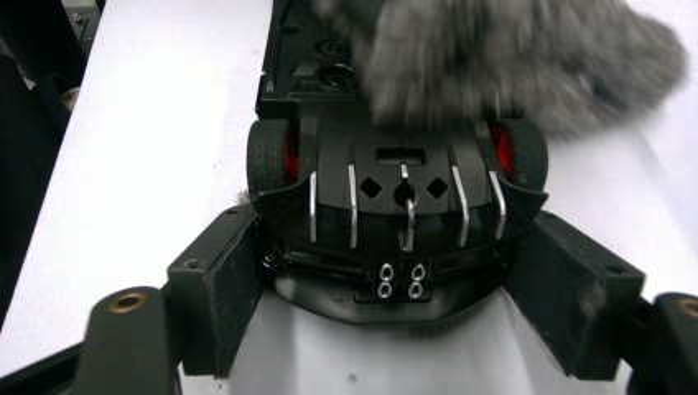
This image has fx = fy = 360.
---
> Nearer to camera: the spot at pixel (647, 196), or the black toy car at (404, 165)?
Between the spot at pixel (647, 196) and the black toy car at (404, 165), the one that comes first in depth is the black toy car at (404, 165).
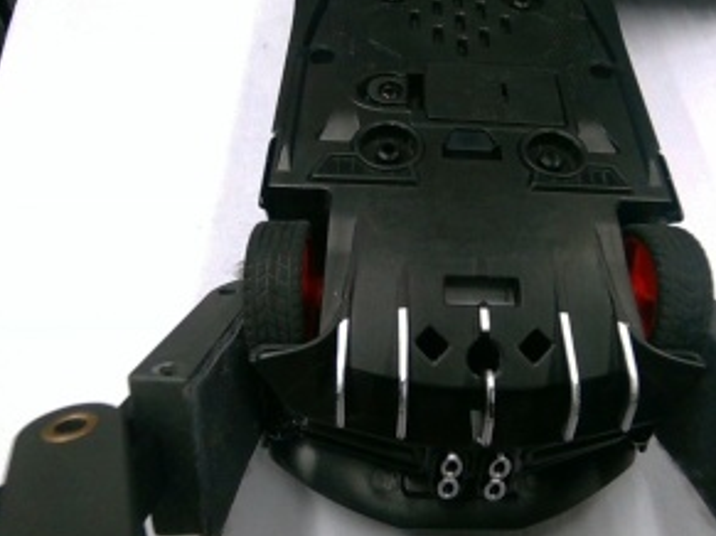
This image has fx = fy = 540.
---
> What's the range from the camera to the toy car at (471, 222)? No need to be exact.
In this image, the depth of the toy car at (471, 222) is roughly 7 cm.
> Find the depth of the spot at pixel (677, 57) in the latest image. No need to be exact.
The camera sees the spot at pixel (677, 57) in the latest image at a depth of 15 cm.
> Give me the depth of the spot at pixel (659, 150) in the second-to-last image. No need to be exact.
The spot at pixel (659, 150) in the second-to-last image is at a depth of 13 cm.
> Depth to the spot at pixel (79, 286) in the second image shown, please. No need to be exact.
The depth of the spot at pixel (79, 286) in the second image shown is 12 cm.
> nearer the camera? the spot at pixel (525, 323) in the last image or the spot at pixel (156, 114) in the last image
In the comparison between the spot at pixel (525, 323) in the last image and the spot at pixel (156, 114) in the last image, the closer to the camera is the spot at pixel (525, 323) in the last image.
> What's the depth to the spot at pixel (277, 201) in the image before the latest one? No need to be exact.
In camera coordinates, the spot at pixel (277, 201) in the image before the latest one has a depth of 7 cm.
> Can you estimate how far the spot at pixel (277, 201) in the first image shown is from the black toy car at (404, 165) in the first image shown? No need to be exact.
Measured in 3D, the distance from the black toy car at (404, 165) in the first image shown to the spot at pixel (277, 201) in the first image shown is 3 cm.
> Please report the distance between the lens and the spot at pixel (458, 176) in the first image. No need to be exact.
The z-distance from the camera to the spot at pixel (458, 176) in the first image is 7 cm.
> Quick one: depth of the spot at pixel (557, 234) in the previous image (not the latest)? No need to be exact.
The distance from the camera to the spot at pixel (557, 234) in the previous image (not the latest) is 7 cm.
